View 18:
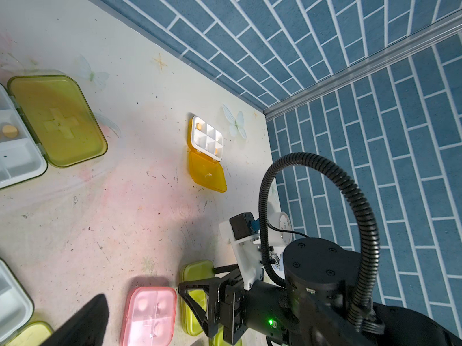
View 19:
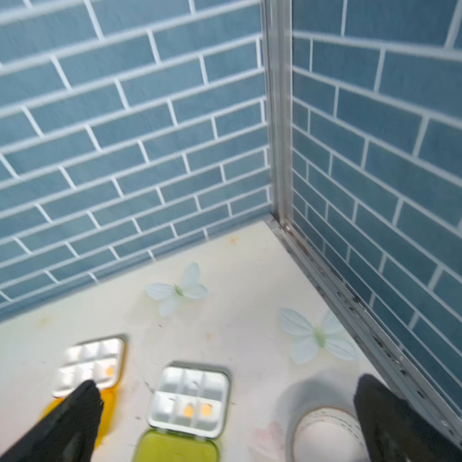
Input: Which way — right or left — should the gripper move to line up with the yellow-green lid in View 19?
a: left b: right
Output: a
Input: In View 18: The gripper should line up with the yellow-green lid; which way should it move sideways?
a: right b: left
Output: b
